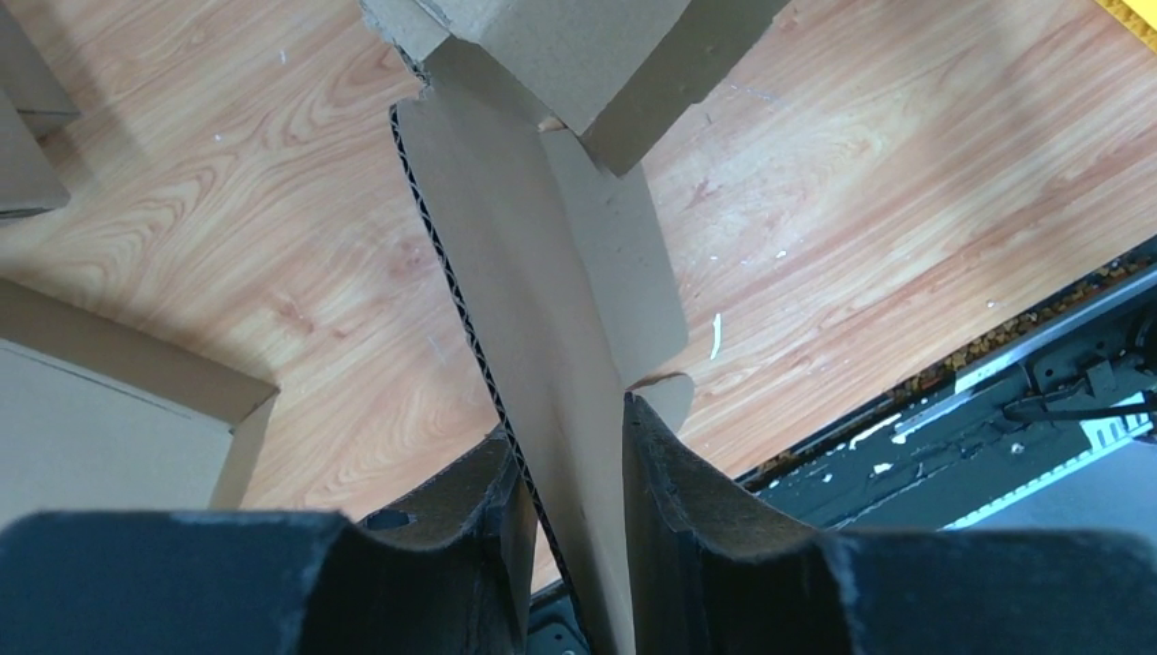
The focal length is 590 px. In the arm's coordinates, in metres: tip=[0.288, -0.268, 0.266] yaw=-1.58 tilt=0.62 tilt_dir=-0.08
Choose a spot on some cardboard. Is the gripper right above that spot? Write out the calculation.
Cardboard: at (134, 422)
Going straight down, the gripper lands at: (566, 255)
Offset right in the image ~ -0.257 m
Offset up in the image ~ -0.092 m
Image right, in the arm's axes = (cos(yaw), sin(yaw)) = (cos(-1.58), sin(-1.58)) = (-0.009, -1.000)
Image up, in the arm's axes = (-sin(yaw), cos(yaw)) = (1.000, -0.009)
Move = offset right * image right + offset up * image up = -0.257 * (-0.009, -1.000) + (-0.092) * (1.000, -0.009) = (-0.090, 0.258) m
Target = tip + move = (0.288, -0.268) + (-0.090, 0.258) = (0.198, -0.010) m
Distance to move = sqrt((-0.090)**2 + 0.258**2) = 0.273 m
Lined up (within 0.02 m)? 0.273 >= 0.02, so no
